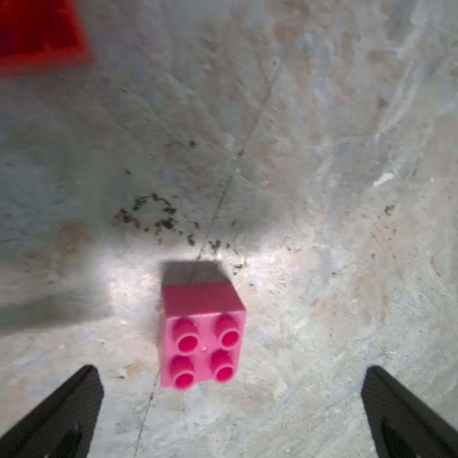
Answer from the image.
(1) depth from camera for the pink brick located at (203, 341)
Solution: 109 mm
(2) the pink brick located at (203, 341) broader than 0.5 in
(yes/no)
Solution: yes
